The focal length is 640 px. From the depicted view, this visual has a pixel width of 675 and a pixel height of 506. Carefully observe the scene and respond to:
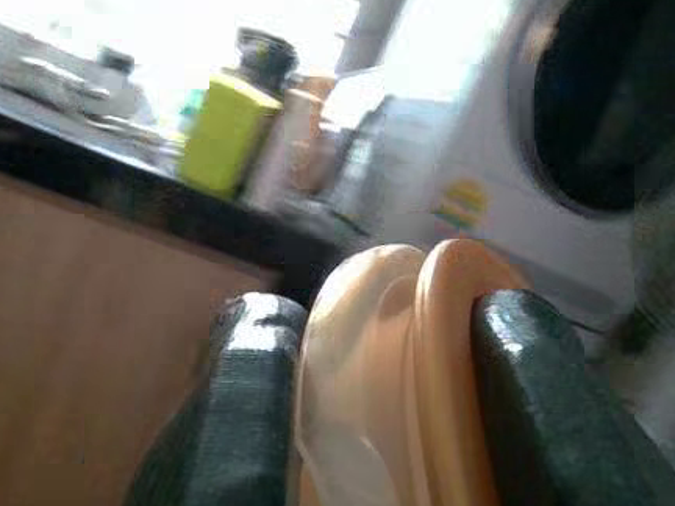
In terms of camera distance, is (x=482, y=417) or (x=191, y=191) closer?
(x=482, y=417)

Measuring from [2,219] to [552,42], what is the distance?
0.904m

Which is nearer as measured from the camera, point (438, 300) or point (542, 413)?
point (542, 413)

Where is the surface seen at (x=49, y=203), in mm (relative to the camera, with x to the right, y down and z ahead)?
(-449, -75, 999)

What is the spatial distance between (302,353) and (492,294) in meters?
0.029

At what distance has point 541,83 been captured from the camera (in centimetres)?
102.9

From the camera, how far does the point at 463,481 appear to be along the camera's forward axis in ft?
0.222

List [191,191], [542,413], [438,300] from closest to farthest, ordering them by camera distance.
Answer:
[542,413] < [438,300] < [191,191]

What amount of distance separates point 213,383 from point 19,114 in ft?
3.476

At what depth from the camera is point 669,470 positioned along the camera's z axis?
6.0cm

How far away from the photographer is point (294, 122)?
1.136 m

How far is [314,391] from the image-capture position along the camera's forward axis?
82 millimetres

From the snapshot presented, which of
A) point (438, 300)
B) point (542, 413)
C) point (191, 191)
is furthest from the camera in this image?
point (191, 191)

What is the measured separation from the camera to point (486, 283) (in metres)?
0.104

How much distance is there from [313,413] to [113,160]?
3.281ft

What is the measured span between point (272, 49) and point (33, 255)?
659 mm

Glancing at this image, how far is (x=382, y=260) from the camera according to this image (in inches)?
4.01

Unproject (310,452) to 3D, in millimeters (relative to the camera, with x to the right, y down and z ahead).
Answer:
(-3, 25, 78)

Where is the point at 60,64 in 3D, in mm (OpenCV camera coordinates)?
(-567, -384, 1326)

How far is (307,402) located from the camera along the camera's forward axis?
0.266 feet

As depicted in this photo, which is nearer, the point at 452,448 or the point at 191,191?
the point at 452,448

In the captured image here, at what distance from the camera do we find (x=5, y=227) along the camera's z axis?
99.2cm
